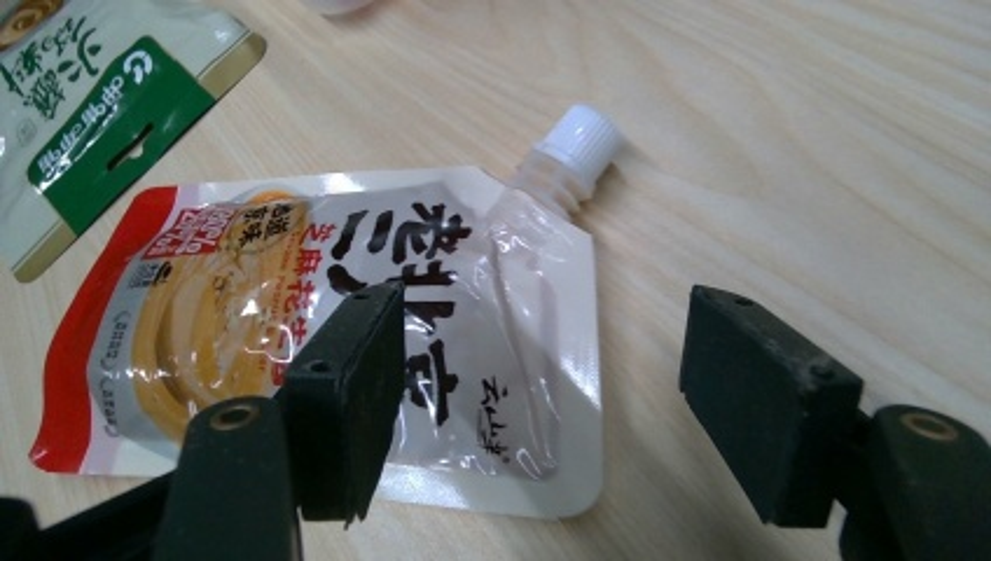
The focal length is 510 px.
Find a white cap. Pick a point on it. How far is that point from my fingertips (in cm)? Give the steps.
Where the fingertips would meet: at (535, 310), depth: about 11.2 cm
White cap: at (583, 143), depth: about 12.8 cm
Ahead = object depth - fingertip depth = 12.8 - 11.2 = 1.6 cm
Right of the fingertips: about 1.3 cm
Down from the fingertips: about -4.1 cm
Distance = sqrt(ahead^2 + right^2 + down^2) = sqrt(1.6^2 + 1.3^2 + (-4.1)^2) = 4.6 cm
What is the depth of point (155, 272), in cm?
14.8
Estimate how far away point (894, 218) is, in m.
0.115
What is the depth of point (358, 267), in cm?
12.7
